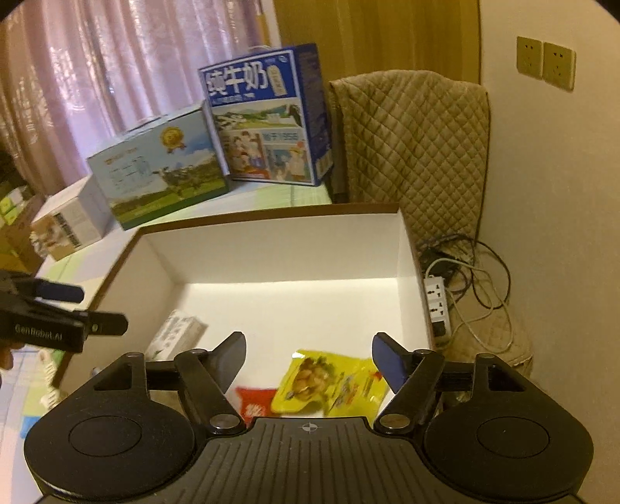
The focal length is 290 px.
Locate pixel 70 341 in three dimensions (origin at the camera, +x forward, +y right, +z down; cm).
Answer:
(13.5, -15.3, 4.7)

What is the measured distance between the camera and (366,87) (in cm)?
51.8

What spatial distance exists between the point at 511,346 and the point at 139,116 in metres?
1.798

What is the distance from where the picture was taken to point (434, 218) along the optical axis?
2.437 feet

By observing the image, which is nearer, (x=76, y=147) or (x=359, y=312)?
(x=359, y=312)

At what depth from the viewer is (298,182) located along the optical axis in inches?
22.37

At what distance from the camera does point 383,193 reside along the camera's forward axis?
660 mm

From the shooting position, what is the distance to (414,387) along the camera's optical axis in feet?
0.236

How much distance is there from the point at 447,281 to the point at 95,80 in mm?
1784

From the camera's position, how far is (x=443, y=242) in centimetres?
78.8

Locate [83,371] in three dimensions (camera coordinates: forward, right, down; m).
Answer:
(0.229, -0.244, 0.111)

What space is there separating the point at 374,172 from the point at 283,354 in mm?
480

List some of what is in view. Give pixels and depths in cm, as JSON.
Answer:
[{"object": "red packet", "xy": [253, 403], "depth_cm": 26.5}, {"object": "white box", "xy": [176, 336], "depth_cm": 32.3}, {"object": "yellow snack packet", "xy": [329, 384], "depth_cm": 26.7}, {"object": "smaller white carton", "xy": [69, 221], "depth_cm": 51.0}, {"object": "quilted chair", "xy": [410, 147], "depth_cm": 60.9}]

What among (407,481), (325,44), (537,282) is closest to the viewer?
(407,481)

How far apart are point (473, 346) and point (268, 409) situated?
21.65 inches

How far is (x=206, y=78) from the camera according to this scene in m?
0.462

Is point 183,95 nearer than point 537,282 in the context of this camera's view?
No

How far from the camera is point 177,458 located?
0.141 ft
